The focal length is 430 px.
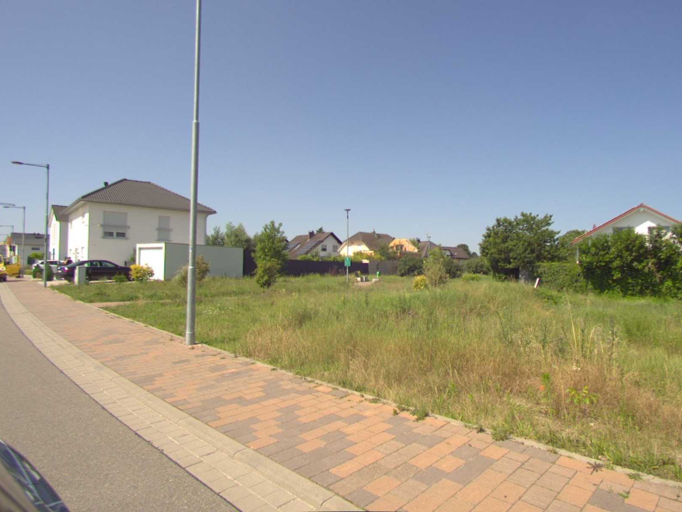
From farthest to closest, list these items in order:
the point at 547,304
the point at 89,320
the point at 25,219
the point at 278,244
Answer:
the point at 25,219 → the point at 278,244 → the point at 547,304 → the point at 89,320

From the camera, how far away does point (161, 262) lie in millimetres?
29270

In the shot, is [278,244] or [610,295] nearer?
[278,244]

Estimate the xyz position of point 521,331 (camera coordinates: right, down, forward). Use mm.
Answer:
(5659, 2305, 13090)

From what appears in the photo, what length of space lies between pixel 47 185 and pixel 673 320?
107ft

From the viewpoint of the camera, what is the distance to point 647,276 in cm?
3143

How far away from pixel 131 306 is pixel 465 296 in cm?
1248

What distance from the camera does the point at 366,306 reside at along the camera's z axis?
11916 millimetres

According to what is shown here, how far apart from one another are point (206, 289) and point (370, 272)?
1268 inches

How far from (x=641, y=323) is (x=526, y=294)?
31.2 feet

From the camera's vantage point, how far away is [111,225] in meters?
33.6

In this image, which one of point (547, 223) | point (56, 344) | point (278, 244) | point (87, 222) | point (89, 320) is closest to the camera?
point (56, 344)

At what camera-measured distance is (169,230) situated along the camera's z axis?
119 feet

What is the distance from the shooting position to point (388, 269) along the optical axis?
55513 mm

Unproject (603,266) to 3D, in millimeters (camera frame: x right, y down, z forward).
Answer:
(20744, 790, 32806)

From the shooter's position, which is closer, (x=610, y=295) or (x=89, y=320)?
(x=89, y=320)

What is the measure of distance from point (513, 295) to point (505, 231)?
16282mm

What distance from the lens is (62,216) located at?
4642 centimetres

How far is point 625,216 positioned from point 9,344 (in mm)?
51426

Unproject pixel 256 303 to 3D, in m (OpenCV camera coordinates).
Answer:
(-2.75, 1.51, 14.04)

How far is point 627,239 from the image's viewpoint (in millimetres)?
31482

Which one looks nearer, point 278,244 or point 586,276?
point 278,244

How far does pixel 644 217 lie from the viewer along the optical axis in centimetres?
4374
